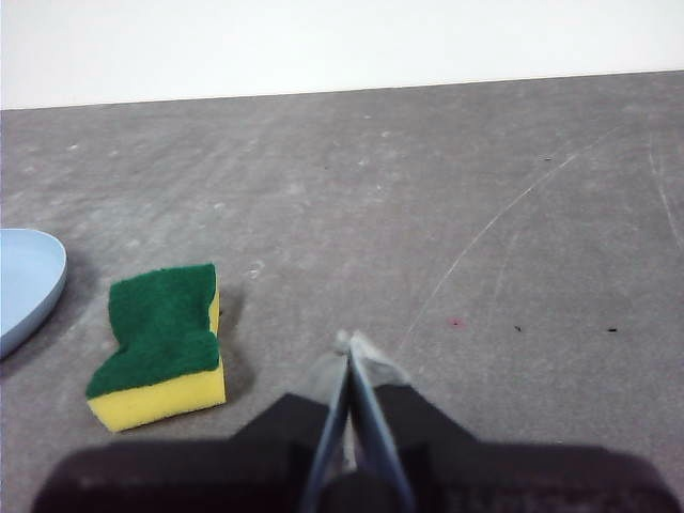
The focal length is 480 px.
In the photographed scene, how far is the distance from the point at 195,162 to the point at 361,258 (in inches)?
11.75

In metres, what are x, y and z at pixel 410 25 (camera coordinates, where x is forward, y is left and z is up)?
(0.699, -0.087, 0.332)

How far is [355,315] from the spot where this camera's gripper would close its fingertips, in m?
0.19

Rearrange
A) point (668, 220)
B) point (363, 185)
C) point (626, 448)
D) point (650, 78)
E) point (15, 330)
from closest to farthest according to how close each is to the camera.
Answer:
point (626, 448) → point (15, 330) → point (668, 220) → point (363, 185) → point (650, 78)

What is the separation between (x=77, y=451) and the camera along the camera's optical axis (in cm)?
25.5

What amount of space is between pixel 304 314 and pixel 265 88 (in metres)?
0.56

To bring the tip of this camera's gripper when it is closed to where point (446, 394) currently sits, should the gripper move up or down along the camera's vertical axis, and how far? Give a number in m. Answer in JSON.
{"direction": "down", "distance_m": 0.050}

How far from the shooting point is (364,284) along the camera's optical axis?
1.144 feet

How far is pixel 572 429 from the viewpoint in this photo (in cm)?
23.8

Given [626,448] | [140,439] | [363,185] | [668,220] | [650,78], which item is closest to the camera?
[626,448]

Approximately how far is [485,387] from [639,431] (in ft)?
0.24

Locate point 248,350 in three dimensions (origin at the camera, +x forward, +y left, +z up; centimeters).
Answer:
(30.5, 6.5, -6.0)

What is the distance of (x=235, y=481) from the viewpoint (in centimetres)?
5.3

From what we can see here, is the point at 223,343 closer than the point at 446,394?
No

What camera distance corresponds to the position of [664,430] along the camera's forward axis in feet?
0.76

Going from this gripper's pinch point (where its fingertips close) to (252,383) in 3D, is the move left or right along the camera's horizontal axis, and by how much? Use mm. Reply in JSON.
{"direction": "left", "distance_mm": 57}

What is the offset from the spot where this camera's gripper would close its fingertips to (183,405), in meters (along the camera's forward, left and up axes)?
(0.129, 0.091, -0.056)

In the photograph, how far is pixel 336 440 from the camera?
0.11m

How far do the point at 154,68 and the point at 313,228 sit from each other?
548 mm

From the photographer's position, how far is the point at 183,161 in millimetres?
581

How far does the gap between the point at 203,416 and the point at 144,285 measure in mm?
101

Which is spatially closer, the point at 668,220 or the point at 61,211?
the point at 668,220

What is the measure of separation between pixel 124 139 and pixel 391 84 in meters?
0.40

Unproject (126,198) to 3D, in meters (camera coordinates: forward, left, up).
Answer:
(0.511, 0.236, 0.060)

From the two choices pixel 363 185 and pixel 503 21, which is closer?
pixel 363 185

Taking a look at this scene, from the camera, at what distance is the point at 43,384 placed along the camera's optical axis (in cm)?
29.8

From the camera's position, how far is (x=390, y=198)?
1.485 feet
